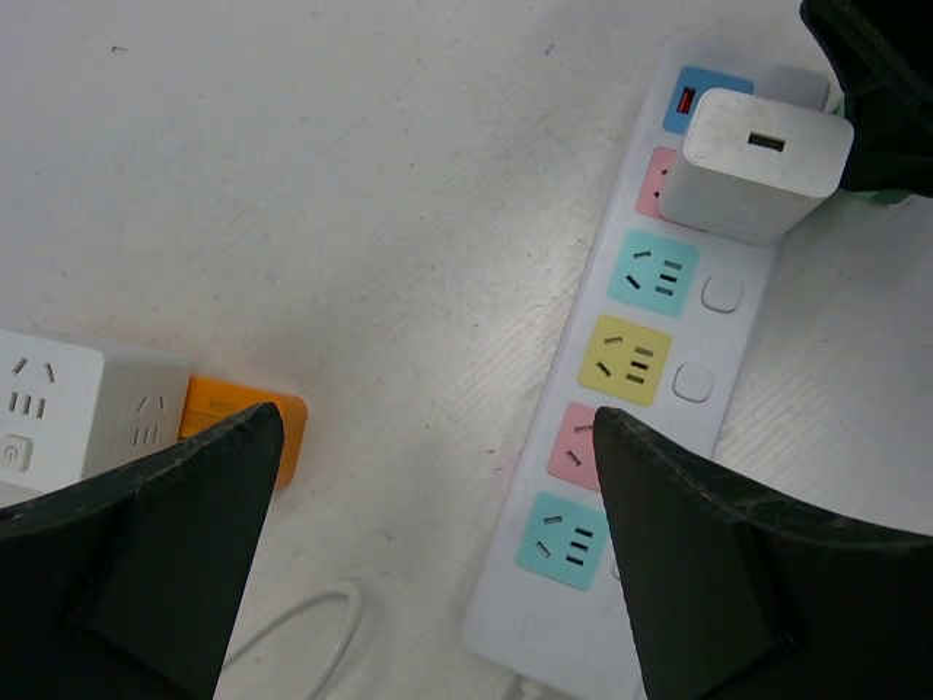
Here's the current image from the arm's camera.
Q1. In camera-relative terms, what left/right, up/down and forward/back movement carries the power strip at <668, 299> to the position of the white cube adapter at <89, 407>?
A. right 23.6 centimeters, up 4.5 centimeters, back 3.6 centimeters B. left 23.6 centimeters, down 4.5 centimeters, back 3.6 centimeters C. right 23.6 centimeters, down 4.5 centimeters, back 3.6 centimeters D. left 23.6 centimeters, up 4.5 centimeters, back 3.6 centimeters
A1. B

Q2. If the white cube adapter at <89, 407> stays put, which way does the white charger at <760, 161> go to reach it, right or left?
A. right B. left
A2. B

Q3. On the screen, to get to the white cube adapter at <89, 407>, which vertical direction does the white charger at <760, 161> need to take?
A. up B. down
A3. B

